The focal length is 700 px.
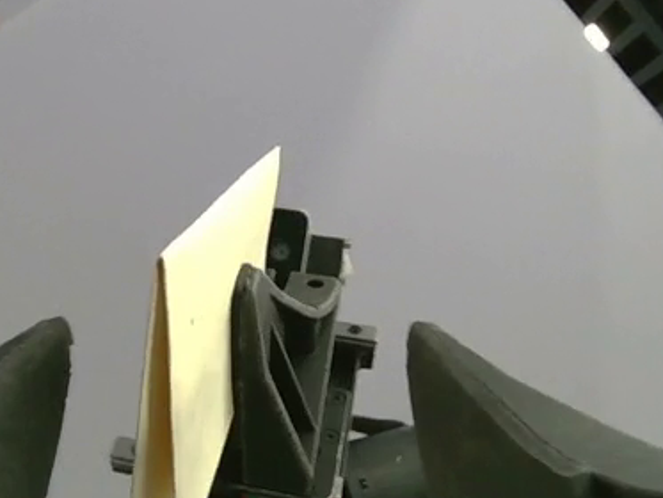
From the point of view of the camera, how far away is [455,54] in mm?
791

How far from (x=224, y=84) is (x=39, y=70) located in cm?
22.9

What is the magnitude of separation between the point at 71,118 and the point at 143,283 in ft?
0.712

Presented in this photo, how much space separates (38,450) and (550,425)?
0.290 feet

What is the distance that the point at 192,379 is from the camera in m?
0.142

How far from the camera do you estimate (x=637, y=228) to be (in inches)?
30.30

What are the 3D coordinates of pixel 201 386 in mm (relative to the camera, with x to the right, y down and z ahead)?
(-29, 30, 151)

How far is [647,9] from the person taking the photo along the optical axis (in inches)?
96.09

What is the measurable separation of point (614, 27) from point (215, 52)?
217.3 cm

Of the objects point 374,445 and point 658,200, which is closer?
point 374,445

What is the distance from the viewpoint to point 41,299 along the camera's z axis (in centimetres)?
78.0

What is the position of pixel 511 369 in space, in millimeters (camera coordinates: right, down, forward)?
(189, 127, 759)

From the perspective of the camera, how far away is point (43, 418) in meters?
0.126

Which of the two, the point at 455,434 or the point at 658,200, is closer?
the point at 455,434

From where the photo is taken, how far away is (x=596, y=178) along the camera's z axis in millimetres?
774

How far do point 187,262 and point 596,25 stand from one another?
2.820 meters

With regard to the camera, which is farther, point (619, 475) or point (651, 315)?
point (651, 315)

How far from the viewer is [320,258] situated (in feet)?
1.093

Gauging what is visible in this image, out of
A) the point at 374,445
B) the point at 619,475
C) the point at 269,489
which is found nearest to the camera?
the point at 619,475

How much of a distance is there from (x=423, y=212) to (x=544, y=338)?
18.5 cm

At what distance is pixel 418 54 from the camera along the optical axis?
2.601 feet

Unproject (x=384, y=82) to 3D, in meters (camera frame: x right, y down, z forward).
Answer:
(0.058, -0.187, 0.791)

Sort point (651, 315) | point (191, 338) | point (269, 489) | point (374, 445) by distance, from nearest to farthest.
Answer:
point (191, 338) < point (269, 489) < point (374, 445) < point (651, 315)
